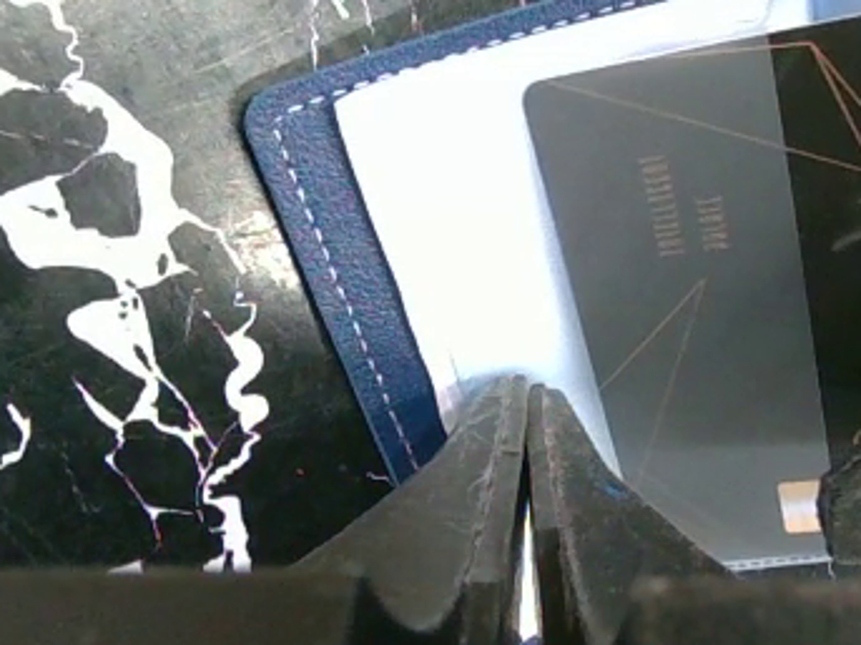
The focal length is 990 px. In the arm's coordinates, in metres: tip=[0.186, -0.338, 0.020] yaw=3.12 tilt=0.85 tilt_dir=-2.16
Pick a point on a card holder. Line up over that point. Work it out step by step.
Card holder: at (395, 154)
Going straight down, the gripper lands at: (501, 397)
Gap right in the picture ≈ -0.022 m
Gap up in the picture ≈ 0.039 m
Picture right, in the arm's axes = (cos(yaw), sin(yaw)) = (cos(3.12), sin(3.12)) = (-1.000, 0.022)
Picture up, in the arm's axes = (-sin(yaw), cos(yaw)) = (-0.022, -1.000)
Move = gap right × picture right + gap up × picture up = -0.022 × (-1.000, 0.022) + 0.039 × (-0.022, -1.000) = (0.021, -0.039) m
Target = tip + move = (0.186, -0.338) + (0.021, -0.039) = (0.207, -0.377) m
Distance to move = √(0.021² + (-0.039)²) = 0.044 m
Lined up to begin with (within 0.02 m)? 0.044 ≥ 0.02, so no
